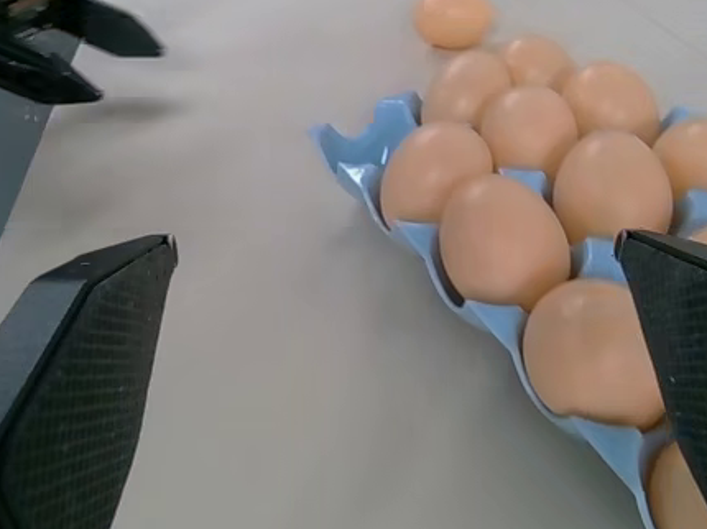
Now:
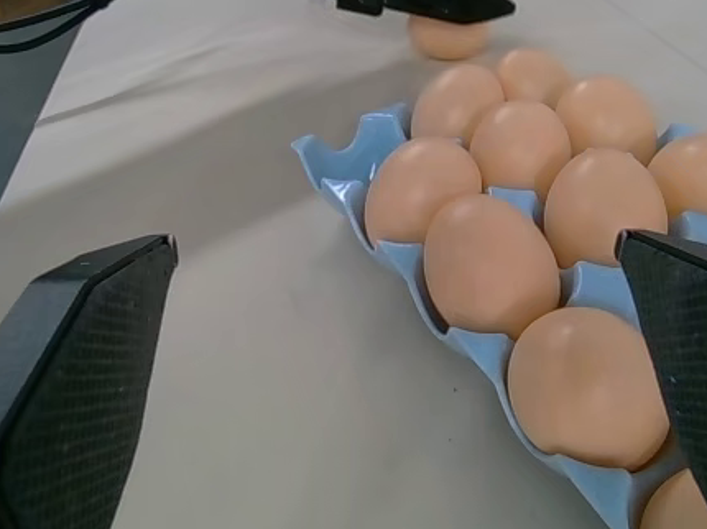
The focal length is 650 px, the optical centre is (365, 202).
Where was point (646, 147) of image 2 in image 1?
[650, 128]
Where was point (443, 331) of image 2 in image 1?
[459, 304]
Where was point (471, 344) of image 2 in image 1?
[486, 315]
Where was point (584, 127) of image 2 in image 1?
[590, 111]
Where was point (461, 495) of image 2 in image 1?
[478, 460]
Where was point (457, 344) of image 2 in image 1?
[474, 316]
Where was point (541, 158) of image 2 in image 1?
[549, 140]
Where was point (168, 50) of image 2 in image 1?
[177, 41]
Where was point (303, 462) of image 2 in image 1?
[326, 431]
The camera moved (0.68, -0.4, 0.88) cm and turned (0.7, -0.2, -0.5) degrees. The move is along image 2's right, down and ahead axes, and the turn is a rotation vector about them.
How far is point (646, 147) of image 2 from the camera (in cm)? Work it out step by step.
Match in image 1: (650, 128)
Lens distortion: small
With the camera's turn undone = (650, 128) rotated by (-0.7, 0.2, 0.5) degrees = (653, 138)
Shift in y = 138 − 147 = -9 px, too small to triangulate
Depth by eye ≈ 27.1 cm
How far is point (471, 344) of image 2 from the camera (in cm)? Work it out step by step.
Match in image 1: (486, 315)
Lens distortion: small
With the camera's turn undone = (486, 315) rotated by (-0.7, 0.2, 0.5) degrees = (488, 324)
Shift in y = 324 − 344 = -20 px
Pixels from centre = 324 − 202 = 122 px
Depth = (focal length × move down − pixels from centre × move ahead) ÷ shift = (650 × (-0.4) − 122 × 0.88) ÷ (-20) = (-260 − 107.36) ÷ (-20) = -367.36 ÷ (-20) = 18.4 cm
